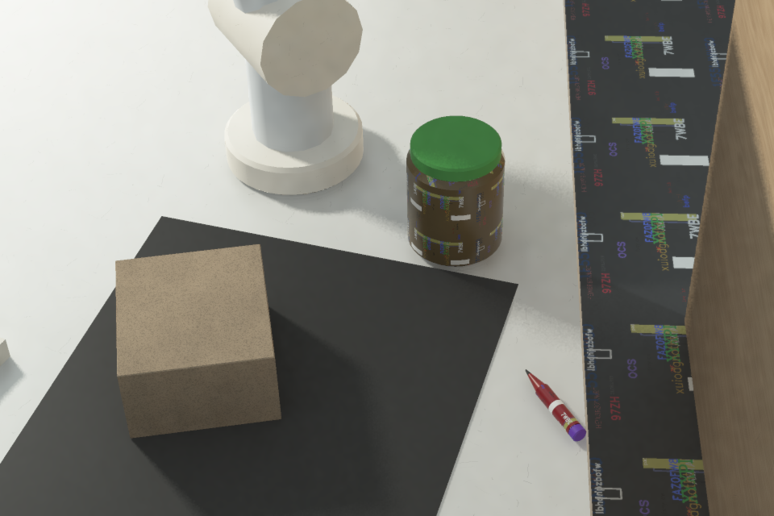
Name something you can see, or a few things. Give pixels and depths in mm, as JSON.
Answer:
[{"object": "marker", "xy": [557, 409], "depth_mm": 1208}, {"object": "jar", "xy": [455, 190], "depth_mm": 1290}]

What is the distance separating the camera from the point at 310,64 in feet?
4.448

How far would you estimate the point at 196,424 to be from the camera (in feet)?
3.966

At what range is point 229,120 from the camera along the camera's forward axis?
4.866 ft

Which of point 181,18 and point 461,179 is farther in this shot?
point 181,18

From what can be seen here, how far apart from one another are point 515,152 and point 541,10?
0.270 meters

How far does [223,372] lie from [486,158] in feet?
1.011

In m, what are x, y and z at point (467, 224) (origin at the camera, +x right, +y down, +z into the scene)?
(0.073, -0.030, 1.318)

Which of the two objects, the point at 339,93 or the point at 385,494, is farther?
the point at 339,93

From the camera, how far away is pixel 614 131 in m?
2.685

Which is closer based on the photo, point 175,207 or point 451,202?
point 451,202

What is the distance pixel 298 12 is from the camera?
4.309 ft

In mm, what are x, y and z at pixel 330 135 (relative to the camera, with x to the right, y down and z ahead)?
(-56, -123, 1457)

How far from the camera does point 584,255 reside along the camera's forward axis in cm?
243.3

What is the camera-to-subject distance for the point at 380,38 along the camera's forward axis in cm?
164.8

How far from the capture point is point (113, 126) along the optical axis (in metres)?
1.534

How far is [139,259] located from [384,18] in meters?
0.544

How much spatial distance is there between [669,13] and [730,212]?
1.153 m
